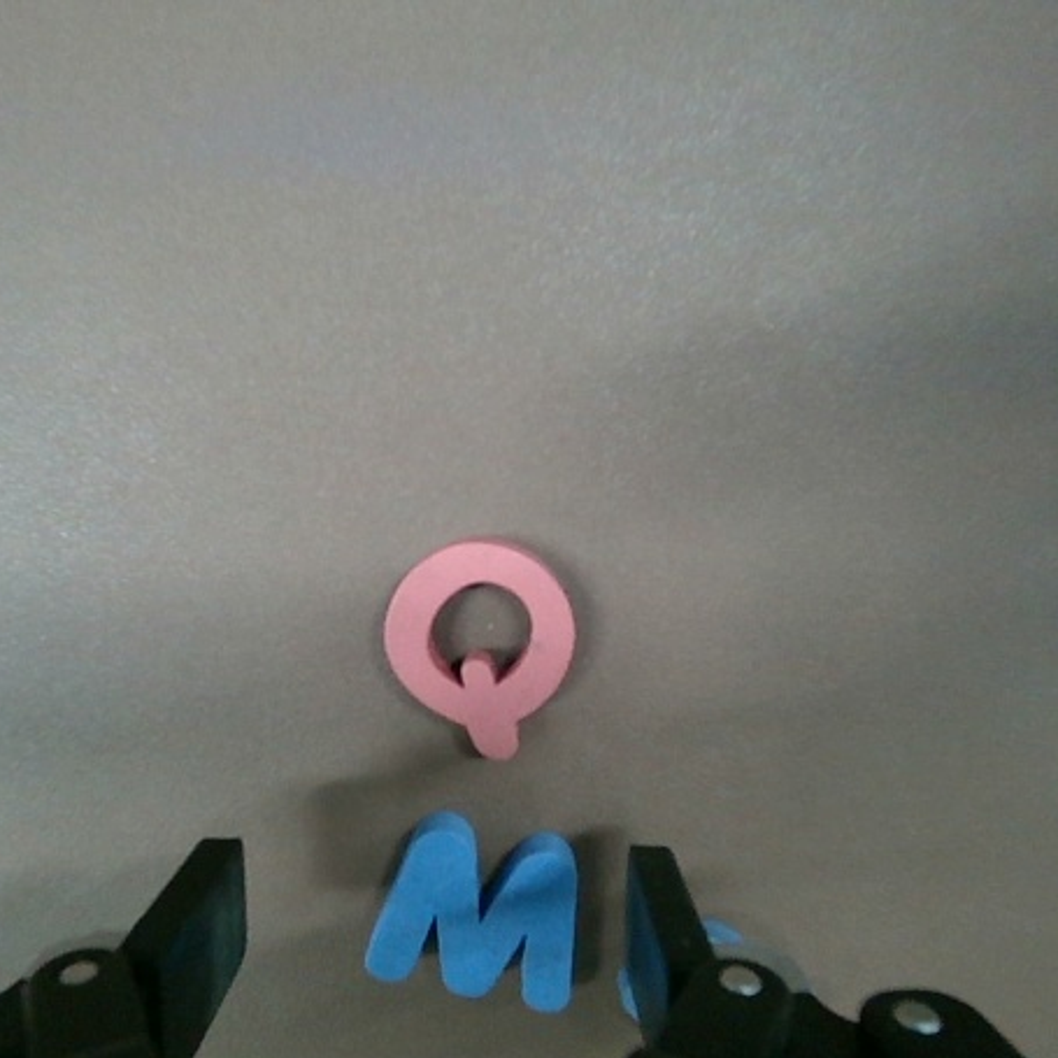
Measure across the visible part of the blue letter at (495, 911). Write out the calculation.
Actual span ~ 3.3 cm
Edges: (391, 891), (573, 927)
Apparent span = sqrt((573 - 391)**2 + (927 - 891)**2) = 186 px
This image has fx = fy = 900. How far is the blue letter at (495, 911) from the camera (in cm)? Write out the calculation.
Distance = focal length * actual span / apparent span = 900 * 3.3 / 186 = 16.0 cm
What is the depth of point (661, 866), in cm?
14.6
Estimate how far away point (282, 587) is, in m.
0.16
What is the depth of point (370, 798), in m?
0.17
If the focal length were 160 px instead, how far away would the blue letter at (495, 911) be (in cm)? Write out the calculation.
Distance = focal length * actual span / apparent span = 160 * 3.3 / 186 = 2.8 cm
